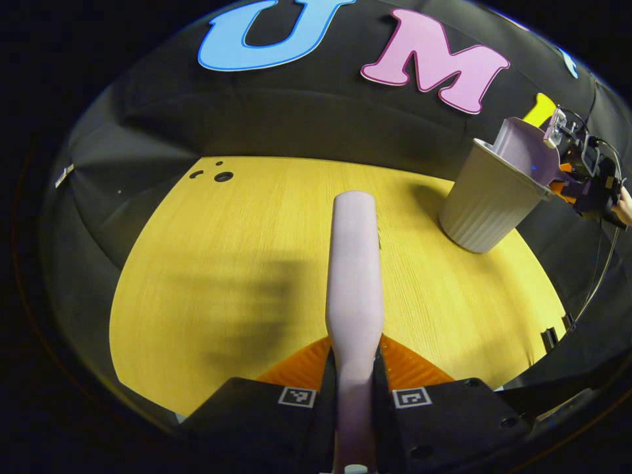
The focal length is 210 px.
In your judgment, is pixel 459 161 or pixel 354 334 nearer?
pixel 354 334

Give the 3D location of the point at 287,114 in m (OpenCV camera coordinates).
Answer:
(-0.085, -0.334, 0.432)

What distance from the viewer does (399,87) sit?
0.34 m

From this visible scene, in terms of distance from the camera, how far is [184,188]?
1.441 feet

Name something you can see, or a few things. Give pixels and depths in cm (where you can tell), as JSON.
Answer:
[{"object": "pale lilac broom", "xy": [355, 276], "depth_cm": 11.7}, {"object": "lilac dustpan", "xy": [528, 148]}, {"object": "grey ribbed garbage bin", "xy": [488, 197], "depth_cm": 27.8}, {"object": "cable", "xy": [607, 265]}, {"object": "yellow desktop", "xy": [232, 276], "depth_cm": 29.0}]

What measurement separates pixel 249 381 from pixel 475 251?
0.47 meters

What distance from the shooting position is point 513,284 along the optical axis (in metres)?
0.30

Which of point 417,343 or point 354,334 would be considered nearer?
point 354,334

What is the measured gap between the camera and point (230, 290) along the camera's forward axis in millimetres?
275

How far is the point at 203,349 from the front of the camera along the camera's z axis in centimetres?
21.3

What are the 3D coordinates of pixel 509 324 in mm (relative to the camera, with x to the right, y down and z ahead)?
(356, 194, 237)

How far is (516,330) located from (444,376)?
14.67 inches

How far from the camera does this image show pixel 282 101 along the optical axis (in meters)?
0.40

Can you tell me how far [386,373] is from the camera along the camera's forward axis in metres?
0.08

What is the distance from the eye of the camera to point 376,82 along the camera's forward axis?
0.33m

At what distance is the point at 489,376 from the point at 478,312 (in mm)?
141

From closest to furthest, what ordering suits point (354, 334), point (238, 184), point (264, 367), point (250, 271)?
point (354, 334) → point (264, 367) → point (250, 271) → point (238, 184)

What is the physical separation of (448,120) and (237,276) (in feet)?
1.96
